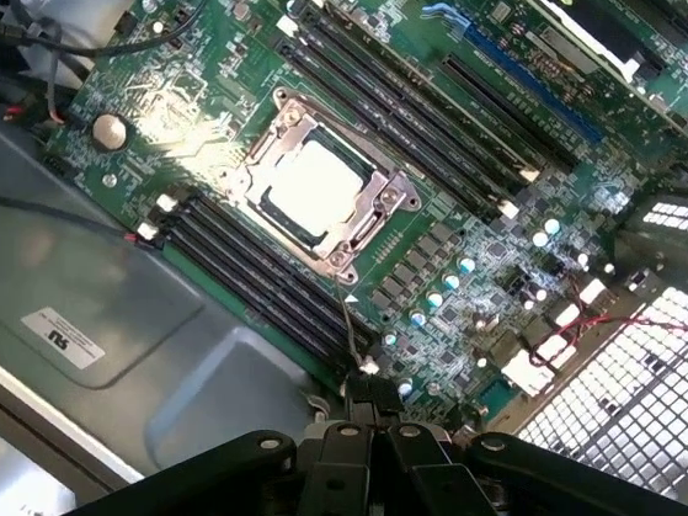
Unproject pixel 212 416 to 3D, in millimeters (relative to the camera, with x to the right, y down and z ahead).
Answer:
(-58, 70, 213)

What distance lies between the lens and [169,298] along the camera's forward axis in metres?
0.26

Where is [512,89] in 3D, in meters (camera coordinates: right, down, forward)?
(0.090, -0.090, 0.259)

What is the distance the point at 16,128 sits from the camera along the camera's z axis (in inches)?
11.20

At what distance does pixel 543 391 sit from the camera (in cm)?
26.0

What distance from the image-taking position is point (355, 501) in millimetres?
80

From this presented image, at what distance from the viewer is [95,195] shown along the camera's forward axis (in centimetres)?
29.0

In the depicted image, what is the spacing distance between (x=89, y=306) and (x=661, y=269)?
279mm

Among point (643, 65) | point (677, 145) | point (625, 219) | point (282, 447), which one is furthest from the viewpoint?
point (625, 219)

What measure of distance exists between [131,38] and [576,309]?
29.1cm

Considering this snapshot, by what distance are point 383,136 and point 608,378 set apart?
16.7cm

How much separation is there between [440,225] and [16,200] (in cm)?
21.9

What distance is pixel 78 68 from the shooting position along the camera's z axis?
0.29m

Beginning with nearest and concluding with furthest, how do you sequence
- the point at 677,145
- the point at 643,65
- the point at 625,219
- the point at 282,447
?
1. the point at 282,447
2. the point at 677,145
3. the point at 643,65
4. the point at 625,219

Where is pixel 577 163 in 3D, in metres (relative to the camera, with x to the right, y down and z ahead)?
(0.123, -0.050, 0.255)

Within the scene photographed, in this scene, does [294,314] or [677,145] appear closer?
[677,145]

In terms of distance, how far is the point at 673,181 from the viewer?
0.772ft

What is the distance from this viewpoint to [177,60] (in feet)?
0.89

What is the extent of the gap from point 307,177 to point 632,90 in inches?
6.16

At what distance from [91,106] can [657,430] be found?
1.195 ft

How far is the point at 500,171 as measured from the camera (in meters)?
0.26

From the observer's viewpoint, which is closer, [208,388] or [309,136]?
[208,388]
